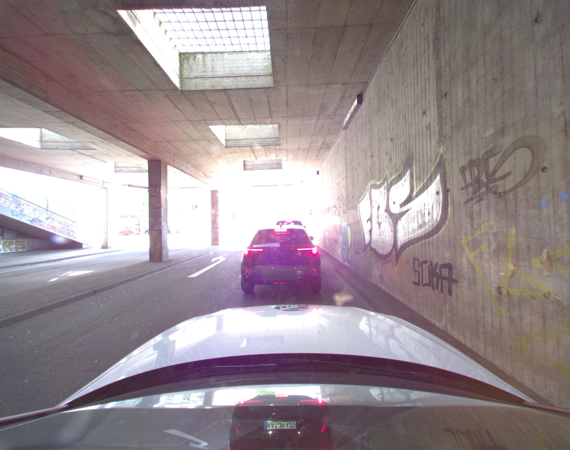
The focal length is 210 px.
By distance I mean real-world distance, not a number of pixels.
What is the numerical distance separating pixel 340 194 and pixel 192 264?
641 cm

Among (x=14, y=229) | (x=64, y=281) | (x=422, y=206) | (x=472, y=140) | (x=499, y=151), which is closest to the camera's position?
(x=499, y=151)

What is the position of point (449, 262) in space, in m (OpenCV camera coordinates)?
(2.05, 0.49, 2.72)

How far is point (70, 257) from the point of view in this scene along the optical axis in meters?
12.0

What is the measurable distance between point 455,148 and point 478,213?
2.68 feet

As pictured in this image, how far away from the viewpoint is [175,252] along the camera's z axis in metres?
12.4

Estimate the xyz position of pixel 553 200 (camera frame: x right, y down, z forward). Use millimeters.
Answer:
(2047, -173, 1648)

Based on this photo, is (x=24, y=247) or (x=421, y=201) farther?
(x=24, y=247)

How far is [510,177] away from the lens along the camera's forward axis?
1.97m

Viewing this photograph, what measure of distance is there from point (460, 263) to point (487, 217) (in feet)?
2.12

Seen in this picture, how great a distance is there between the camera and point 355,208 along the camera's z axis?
6.40 m

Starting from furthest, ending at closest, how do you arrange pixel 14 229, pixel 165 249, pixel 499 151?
pixel 14 229
pixel 165 249
pixel 499 151

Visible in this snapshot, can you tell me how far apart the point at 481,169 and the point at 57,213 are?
76.4 ft

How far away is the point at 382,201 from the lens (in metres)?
4.55

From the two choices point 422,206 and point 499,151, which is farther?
point 422,206

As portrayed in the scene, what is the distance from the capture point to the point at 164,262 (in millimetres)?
8317

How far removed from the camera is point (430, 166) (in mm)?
3038

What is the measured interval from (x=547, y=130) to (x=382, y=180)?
2888mm

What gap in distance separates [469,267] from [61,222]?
816 inches

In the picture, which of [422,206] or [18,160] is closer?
[422,206]

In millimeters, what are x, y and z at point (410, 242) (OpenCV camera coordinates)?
(2042, 313, 3581)

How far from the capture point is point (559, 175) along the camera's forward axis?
5.29ft

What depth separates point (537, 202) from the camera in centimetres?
175
